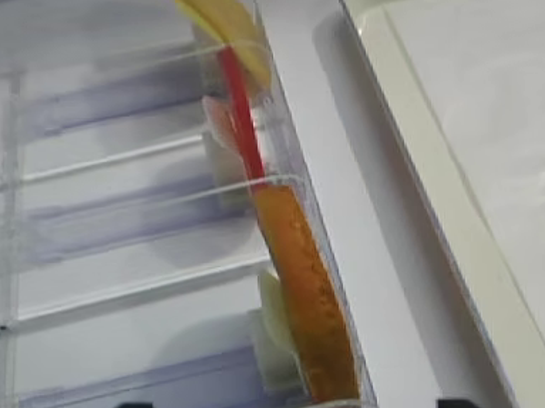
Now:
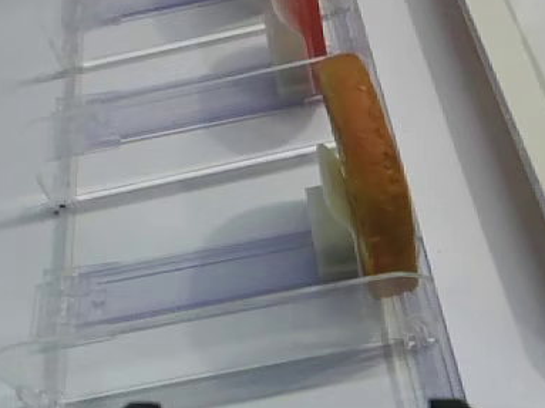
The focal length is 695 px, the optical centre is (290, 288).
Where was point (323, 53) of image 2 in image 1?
[260, 171]
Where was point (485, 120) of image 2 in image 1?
[418, 228]
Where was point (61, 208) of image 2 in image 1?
[2, 329]
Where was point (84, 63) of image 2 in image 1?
[25, 176]
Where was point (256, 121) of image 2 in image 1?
[198, 233]
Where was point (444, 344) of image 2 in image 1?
out of view
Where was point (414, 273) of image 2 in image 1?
[357, 400]
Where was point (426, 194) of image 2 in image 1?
[365, 304]
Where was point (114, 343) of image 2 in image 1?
out of view
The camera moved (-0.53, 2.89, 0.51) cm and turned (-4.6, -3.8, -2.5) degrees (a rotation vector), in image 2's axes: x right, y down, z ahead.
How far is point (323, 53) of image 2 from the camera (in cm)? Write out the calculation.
Same point in image 1: (260, 171)
Lens distortion: small
Without the rotation = (260, 171) rotated by (4.6, 3.8, 2.5) degrees = (312, 113)
Shift in y = 113 - 53 = 60 px
Pixels from centre = 113 - 288 = -175 px
Depth = (focal length * move down - pixels from centre * move ahead) / shift = (695 * 2.89 - (-175) * 0.51) / 60 = (2008.55 - (-89.25)) / 60 = 2097.8 / 60 = 35.0 cm
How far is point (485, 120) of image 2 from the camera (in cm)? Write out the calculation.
Same point in image 1: (418, 228)
Lens distortion: small
Without the rotation = (418, 228) rotated by (4.6, 3.8, 2.5) degrees = (472, 177)
Shift in y = 177 - 120 = 57 px
Pixels from centre = 177 - 288 = -111 px
Depth = (focal length * move down - pixels from centre * move ahead) / shift = (695 * 2.89 - (-111) * 0.51) / 57 = (2008.55 - (-56.61)) / 57 = 2065.16 / 57 = 36.2 cm
